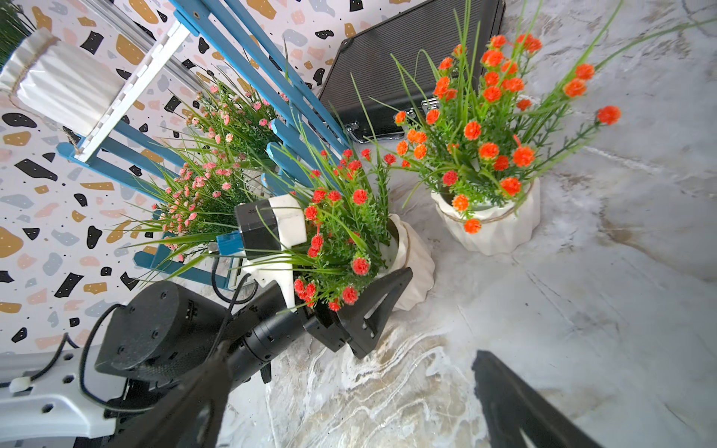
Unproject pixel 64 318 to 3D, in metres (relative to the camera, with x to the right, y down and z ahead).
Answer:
(-0.655, 0.204, 0.568)

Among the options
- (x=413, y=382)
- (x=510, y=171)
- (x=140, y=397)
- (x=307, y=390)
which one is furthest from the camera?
(x=307, y=390)

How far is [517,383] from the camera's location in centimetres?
7.5

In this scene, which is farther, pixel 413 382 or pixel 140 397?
pixel 413 382

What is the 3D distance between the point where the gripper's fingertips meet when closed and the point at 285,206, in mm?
115

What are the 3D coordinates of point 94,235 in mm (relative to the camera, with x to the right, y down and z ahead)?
(-628, 31, 607)

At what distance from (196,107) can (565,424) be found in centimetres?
95.4

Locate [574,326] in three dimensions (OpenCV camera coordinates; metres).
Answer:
(0.182, 0.081, 0.206)

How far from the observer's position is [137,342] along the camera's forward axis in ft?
0.560

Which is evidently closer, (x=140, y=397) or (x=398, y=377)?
(x=140, y=397)

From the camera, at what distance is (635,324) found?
0.188m

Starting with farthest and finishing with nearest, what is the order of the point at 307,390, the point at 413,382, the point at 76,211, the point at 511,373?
the point at 76,211, the point at 307,390, the point at 413,382, the point at 511,373

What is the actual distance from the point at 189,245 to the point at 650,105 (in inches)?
20.58

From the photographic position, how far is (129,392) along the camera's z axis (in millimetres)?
200

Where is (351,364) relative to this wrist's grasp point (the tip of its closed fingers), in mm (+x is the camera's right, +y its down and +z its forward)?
(-3, 109, 205)

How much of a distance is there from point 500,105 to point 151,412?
0.674 feet

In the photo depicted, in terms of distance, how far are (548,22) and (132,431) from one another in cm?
51.5

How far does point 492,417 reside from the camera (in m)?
0.084

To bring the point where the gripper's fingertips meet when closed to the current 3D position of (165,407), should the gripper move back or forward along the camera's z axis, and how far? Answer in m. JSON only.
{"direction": "back", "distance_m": 0.028}

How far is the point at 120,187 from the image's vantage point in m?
0.645

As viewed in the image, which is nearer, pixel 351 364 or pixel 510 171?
pixel 510 171

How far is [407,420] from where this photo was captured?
0.246 m

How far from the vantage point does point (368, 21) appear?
1.721ft

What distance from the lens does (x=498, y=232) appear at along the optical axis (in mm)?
222

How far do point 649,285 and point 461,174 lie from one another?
176mm

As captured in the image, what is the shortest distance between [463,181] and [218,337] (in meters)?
0.212

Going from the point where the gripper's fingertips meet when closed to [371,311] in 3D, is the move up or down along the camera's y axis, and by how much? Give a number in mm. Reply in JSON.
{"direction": "down", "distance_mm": 28}
